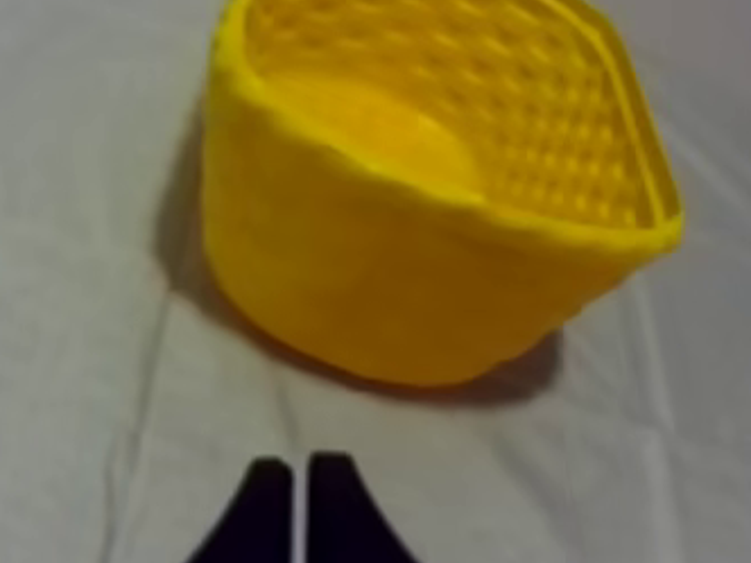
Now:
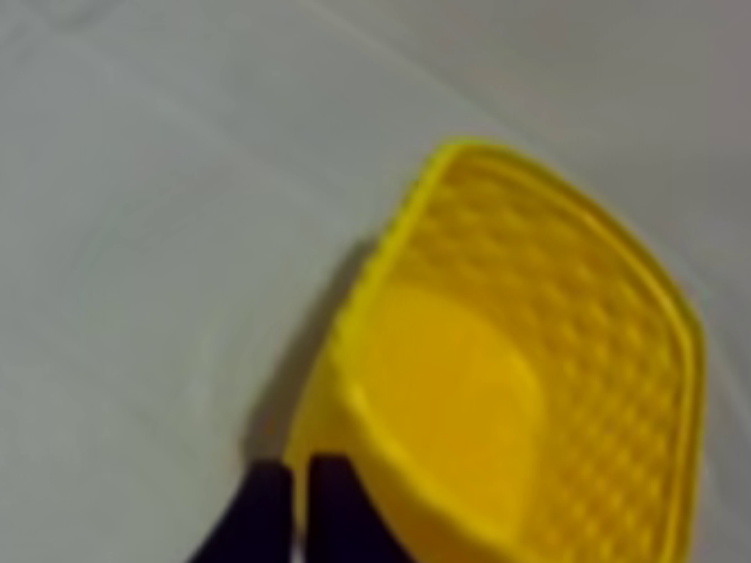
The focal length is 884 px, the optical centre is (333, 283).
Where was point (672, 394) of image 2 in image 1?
[601, 89]
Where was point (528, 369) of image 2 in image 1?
[441, 129]
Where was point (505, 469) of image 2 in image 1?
hidden
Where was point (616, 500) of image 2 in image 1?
[580, 201]
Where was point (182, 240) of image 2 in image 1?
[39, 80]
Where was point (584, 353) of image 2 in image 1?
[495, 91]
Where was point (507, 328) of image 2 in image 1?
[407, 94]
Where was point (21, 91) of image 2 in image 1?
out of view
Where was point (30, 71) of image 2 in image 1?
out of view
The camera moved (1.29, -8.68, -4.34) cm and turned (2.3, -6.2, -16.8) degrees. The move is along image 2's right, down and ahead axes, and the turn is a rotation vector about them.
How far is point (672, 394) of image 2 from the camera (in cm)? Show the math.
Same point in image 1: (601, 89)
Lens distortion: too large to triangulate
Depth by eye ≈ 42.3 cm
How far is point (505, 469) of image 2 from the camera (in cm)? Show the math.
Same point in image 1: hidden, so can't triangulate
Depth by eye ≈ 45.5 cm
